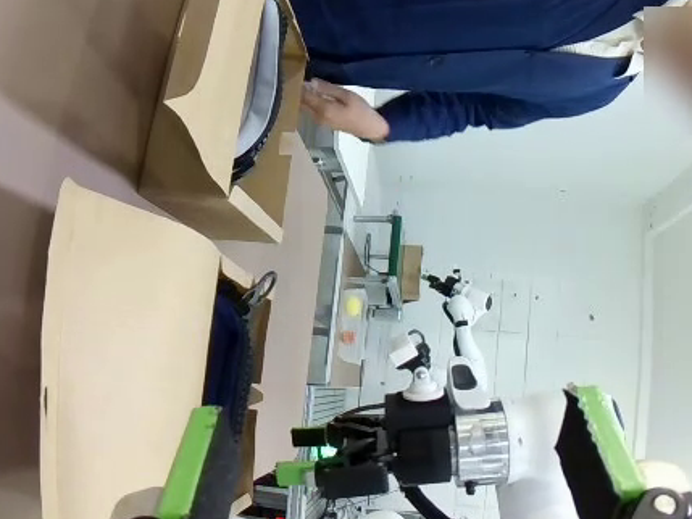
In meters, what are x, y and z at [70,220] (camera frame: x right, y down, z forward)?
(-0.145, -0.021, 0.284)

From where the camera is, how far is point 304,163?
1.073 metres

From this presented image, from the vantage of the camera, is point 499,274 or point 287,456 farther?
point 499,274

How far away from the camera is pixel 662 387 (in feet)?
11.267

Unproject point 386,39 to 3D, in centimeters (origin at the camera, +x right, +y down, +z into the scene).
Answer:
(5.7, -32.0, 80.9)

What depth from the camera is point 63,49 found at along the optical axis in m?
0.359

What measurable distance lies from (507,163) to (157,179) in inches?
140.11

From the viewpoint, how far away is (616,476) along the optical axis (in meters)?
0.098

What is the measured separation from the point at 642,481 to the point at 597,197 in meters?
4.215

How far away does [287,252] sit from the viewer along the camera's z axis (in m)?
1.014

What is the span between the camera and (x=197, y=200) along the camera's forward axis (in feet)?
1.643

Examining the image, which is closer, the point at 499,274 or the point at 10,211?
the point at 10,211

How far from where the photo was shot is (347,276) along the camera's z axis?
245.0cm

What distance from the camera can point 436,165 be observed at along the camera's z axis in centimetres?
392.5

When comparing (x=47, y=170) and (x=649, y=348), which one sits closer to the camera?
(x=47, y=170)

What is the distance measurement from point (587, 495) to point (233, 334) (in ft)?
1.490

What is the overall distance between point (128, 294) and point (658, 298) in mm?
4039

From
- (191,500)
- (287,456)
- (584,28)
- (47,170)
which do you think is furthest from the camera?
(287,456)

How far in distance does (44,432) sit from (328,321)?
2054 millimetres

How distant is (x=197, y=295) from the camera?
425mm

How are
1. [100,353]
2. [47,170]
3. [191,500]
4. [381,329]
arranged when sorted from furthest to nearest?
[381,329], [47,170], [100,353], [191,500]

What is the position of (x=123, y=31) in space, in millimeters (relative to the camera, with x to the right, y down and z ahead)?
(-183, -186, 430)

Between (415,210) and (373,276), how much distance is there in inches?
52.11
